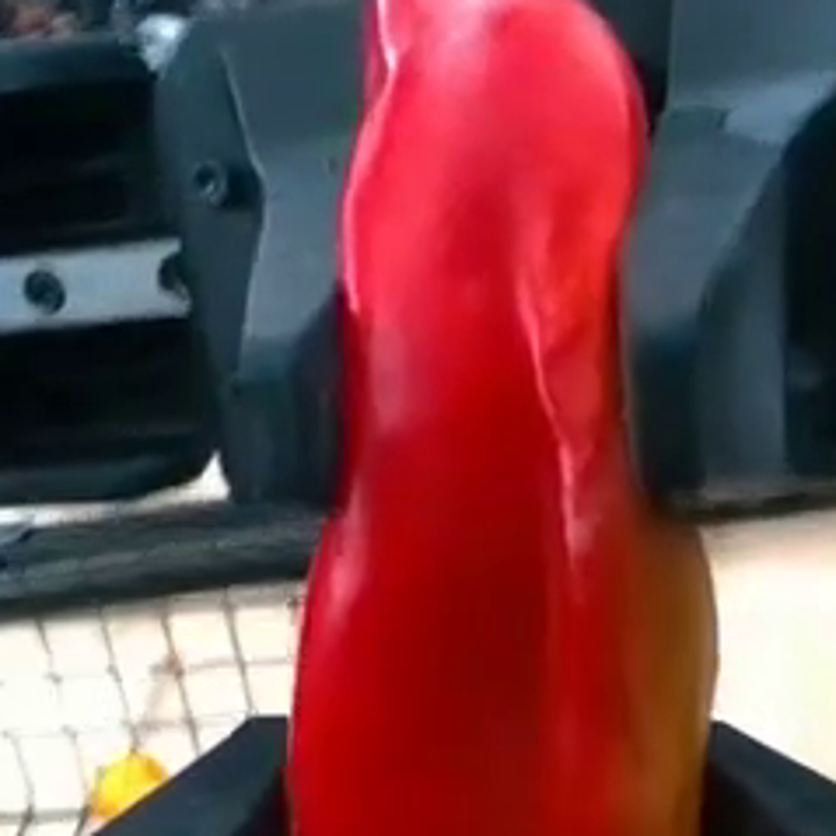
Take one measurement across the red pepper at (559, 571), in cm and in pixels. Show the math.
Actual size ≈ 2.8 cm
Edge pixels: (319, 556), (707, 581)
Size in the image = √((707 - 319)² + (581 - 556)²) = 389 px
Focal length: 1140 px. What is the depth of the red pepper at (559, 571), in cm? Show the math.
Distance = focal length · actual size / size in the image = 1140 · 2.8 / 389 = 8.2 cm
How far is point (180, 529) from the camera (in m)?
0.67
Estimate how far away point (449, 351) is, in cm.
7.6
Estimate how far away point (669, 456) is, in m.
0.07
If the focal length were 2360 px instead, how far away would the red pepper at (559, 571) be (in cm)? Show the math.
Distance = focal length · actual size / size in the image = 2360 · 2.8 / 389 = 17.0 cm
